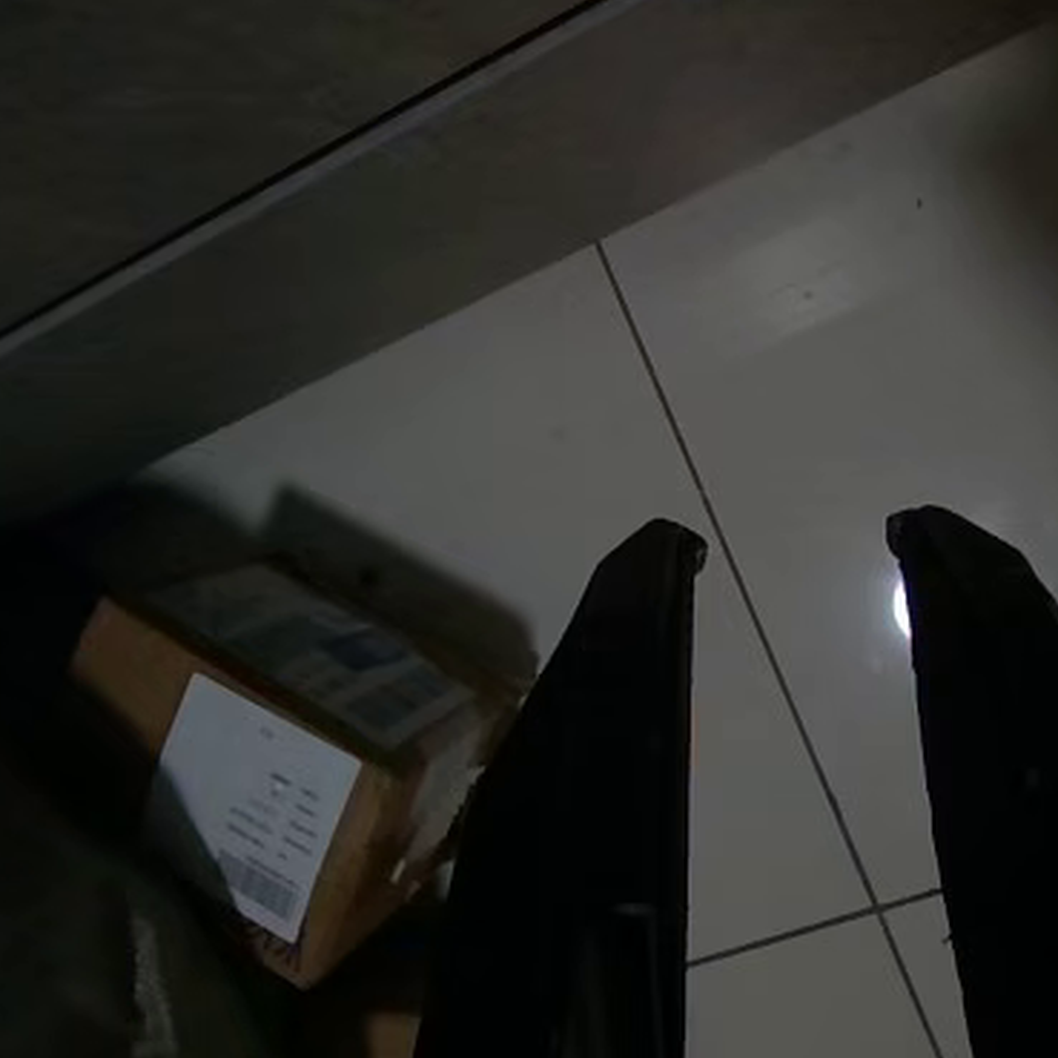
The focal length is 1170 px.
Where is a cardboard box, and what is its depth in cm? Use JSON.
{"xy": [296, 749], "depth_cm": 57.3}
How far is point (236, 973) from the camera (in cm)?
59.2
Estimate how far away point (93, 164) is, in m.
0.299
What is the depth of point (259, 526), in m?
0.792
